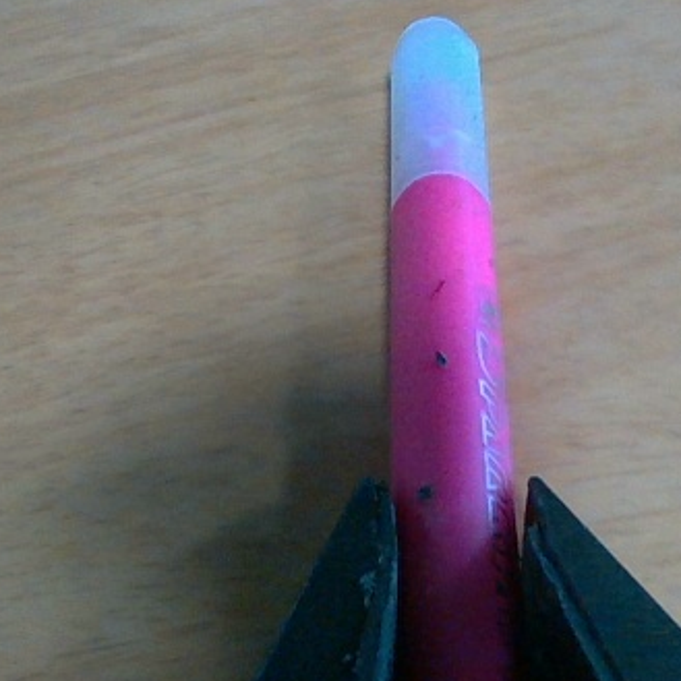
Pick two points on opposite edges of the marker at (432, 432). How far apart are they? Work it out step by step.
Real size ≈ 1.4 cm
Opposite edges: (391, 434), (507, 429)
Size in pixels = √((507 − 391)² + (434 − 429)²) = 116 px
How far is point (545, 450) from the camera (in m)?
0.114
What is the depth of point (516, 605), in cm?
8.8
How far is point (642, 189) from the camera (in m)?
0.137
